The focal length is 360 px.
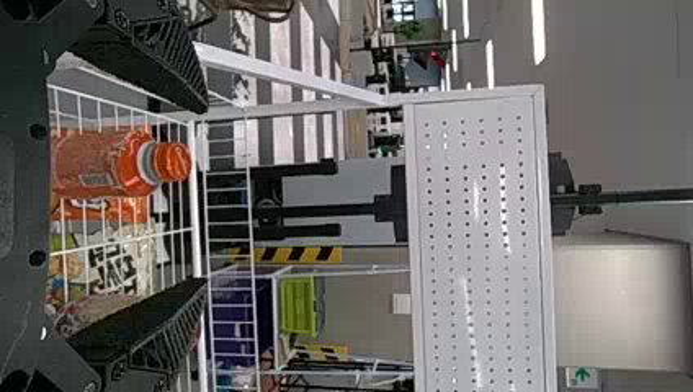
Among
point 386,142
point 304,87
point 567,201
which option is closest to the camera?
point 304,87

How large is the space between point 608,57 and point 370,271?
2.377 metres

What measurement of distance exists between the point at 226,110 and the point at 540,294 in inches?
20.42

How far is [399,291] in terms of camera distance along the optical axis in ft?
7.029

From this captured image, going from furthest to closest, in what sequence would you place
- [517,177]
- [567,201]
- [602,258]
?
1. [602,258]
2. [567,201]
3. [517,177]

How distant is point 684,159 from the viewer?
1899mm

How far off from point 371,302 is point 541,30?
10.909 feet

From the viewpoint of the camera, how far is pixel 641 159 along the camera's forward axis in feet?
7.202

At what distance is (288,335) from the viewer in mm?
2005

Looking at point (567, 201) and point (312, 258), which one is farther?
point (312, 258)

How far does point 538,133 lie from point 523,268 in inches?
7.27

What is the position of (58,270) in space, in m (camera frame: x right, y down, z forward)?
(-0.388, 0.102, 0.471)

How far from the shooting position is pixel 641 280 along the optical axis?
1896mm

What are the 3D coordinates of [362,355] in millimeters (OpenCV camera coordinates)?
(96, 1005, 2203)

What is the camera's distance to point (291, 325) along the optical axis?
6.305 feet

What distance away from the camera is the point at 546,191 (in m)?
0.470

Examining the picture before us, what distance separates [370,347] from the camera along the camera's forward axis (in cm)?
219.3

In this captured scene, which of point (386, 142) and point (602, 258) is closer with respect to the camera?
point (602, 258)

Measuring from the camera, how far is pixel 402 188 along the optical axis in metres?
1.447

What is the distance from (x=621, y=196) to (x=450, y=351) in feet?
3.754

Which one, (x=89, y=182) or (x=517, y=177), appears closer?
(x=89, y=182)

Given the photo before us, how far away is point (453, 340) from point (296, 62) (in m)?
3.752

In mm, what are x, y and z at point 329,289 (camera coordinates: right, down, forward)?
(-110, 607, 2250)
